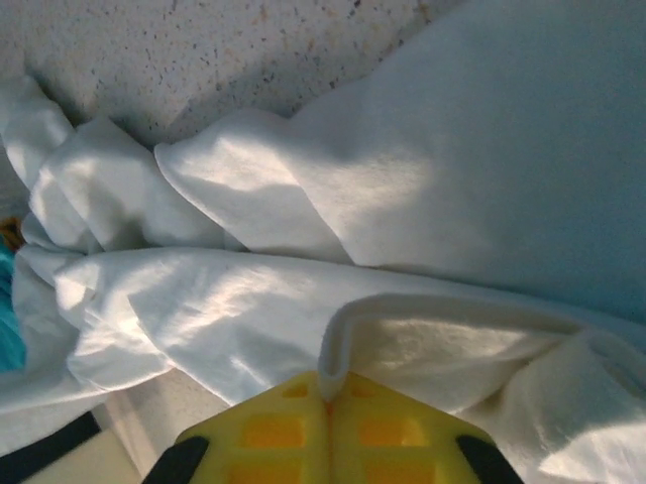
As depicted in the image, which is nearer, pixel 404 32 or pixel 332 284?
pixel 404 32

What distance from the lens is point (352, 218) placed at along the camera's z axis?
5.20 inches

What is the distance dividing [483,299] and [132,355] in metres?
0.264

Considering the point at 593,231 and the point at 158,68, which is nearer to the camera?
the point at 593,231

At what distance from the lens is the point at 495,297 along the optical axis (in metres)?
0.118

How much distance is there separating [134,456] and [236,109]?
2.070 feet

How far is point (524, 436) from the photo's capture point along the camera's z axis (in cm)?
11.5

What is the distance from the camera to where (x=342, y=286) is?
0.501 feet

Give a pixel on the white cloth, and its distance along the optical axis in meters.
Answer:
(434, 313), 0.111 meters

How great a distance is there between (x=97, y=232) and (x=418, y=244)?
20.7cm

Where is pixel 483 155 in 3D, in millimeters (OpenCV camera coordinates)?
(47, -27, 117)

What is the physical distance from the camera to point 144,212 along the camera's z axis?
232 mm

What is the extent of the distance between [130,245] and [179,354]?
7.9 centimetres

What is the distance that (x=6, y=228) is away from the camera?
453 mm

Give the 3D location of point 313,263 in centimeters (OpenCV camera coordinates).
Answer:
(-0.4, 0.7, 15.8)

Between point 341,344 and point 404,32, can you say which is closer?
point 341,344

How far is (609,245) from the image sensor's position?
105mm

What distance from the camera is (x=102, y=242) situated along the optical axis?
24.8cm
